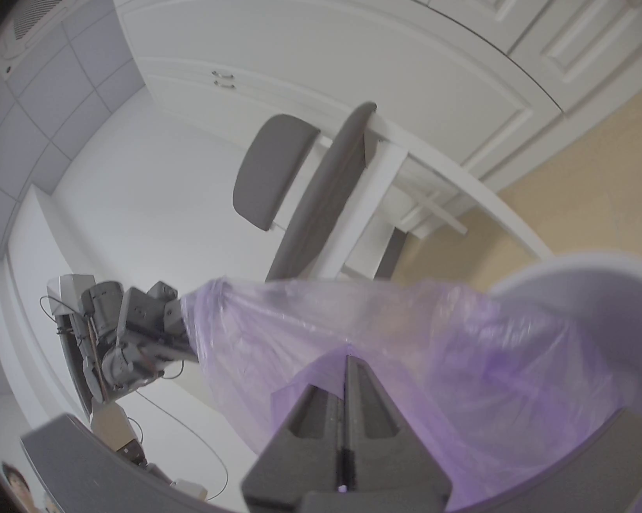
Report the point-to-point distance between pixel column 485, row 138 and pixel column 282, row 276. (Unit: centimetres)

58.4 cm.

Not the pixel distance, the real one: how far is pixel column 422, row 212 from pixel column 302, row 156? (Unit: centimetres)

51.6 cm.

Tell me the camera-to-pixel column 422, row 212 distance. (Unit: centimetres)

75.8 cm.

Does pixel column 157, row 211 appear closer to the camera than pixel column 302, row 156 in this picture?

No.

